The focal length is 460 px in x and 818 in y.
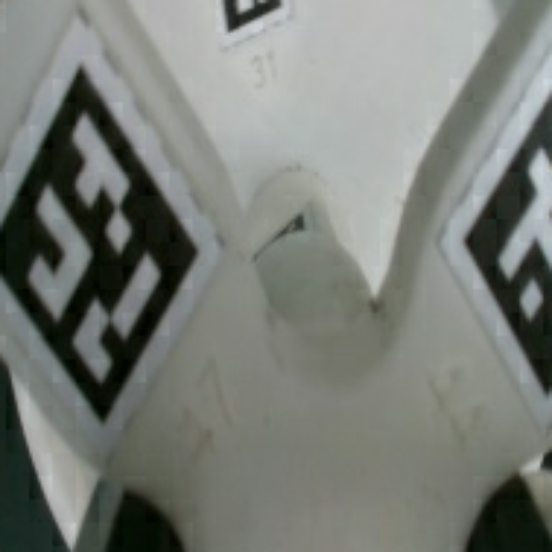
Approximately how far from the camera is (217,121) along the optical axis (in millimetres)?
166

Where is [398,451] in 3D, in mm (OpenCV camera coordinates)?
(18, 15, 69)

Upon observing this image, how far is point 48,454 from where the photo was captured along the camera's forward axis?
172 mm

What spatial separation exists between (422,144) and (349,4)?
0.04m

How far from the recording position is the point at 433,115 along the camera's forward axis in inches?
6.50

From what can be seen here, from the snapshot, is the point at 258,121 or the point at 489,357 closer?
the point at 489,357

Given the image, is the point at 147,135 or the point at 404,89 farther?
the point at 404,89

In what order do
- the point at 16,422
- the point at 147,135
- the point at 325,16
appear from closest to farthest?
the point at 147,135, the point at 325,16, the point at 16,422

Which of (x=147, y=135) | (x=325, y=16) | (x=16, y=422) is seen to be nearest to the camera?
(x=147, y=135)

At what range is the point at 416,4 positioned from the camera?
15.8cm

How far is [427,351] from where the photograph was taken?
65 mm

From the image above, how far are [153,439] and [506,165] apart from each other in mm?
53

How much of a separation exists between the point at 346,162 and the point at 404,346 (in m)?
0.11

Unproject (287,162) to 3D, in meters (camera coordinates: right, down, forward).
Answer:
(0.004, -0.023, 0.168)

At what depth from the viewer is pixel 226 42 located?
0.16 m

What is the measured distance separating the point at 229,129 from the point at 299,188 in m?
0.03

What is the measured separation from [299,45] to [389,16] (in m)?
0.03

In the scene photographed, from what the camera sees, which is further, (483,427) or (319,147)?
(319,147)

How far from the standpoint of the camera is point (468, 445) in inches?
2.69

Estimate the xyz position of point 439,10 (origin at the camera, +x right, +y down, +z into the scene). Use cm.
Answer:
(5.7, -5.2, 15.9)

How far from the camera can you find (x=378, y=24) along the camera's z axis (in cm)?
16.0

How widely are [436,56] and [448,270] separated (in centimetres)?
11.4

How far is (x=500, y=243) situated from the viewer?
0.06 meters
